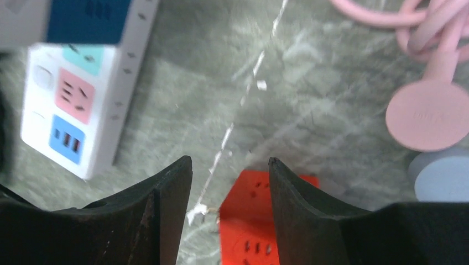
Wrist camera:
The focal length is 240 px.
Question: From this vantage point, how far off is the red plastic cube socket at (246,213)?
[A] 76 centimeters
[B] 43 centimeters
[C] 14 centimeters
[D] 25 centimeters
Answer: C

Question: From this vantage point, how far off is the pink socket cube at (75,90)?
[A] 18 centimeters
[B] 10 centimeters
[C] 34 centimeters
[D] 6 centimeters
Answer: A

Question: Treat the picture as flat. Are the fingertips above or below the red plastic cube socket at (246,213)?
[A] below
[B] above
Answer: B

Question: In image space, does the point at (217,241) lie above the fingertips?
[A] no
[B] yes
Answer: A

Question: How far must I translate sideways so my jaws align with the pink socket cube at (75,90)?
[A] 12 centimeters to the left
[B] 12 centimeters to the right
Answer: A

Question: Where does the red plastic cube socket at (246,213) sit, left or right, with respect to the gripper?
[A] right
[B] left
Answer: A

